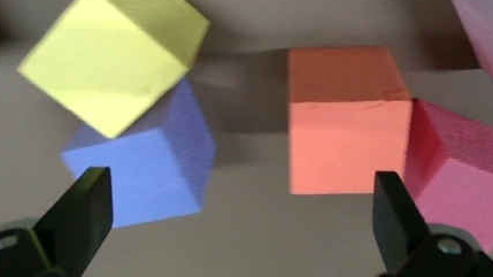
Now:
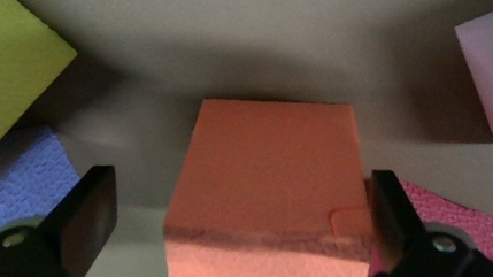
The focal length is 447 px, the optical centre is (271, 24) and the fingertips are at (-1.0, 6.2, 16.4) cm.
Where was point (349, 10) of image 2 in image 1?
out of view
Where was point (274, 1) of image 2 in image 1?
out of view
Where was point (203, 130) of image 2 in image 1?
[295, 62]
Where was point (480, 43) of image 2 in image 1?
out of view
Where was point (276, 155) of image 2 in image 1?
[345, 71]
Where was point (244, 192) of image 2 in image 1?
[332, 88]
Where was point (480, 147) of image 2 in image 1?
[471, 72]
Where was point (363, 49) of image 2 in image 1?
[391, 9]
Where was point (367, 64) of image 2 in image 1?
[393, 19]
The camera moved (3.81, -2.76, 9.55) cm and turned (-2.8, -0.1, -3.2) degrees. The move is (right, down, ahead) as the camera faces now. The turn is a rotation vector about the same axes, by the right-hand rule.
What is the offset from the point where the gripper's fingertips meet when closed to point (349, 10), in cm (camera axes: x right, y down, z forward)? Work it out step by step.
Match in image 1: out of view, so can't triangulate
Depth ≈ 15.9 cm
Right of the camera = (x - centre x) × depth / focal length = (349 - 271) × 15.9 / 447 = 2.8 cm
Down from the camera = (y - centre y) × depth / focal length = (10 - 24) × 15.9 / 447 = -0.5 cm
Offset = (right, down, depth) - fingertips = (2.8, -0.5, 15.9) - (-1.0, 6.2, 16.4) = (3.8, -6.7, -0.5) cm
Between the fingers? no
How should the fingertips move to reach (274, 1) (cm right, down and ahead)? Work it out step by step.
Match in image 1: out of view, so can't triangulate
Depth ≈ 15.9 cm
Right of the camera = (x - centre x) × depth / focal length = (274 - 271) × 15.9 / 447 = 0.1 cm
Down from the camera = (y - centre y) × depth / focal length = (1 - 24) × 15.9 / 447 = -0.8 cm
Offset = (right, down, depth) - fingertips = (0.1, -0.8, 15.9) - (-1.0, 6.2, 16.4) = (1.1, -7.0, -0.5) cm
Between the fingers? no
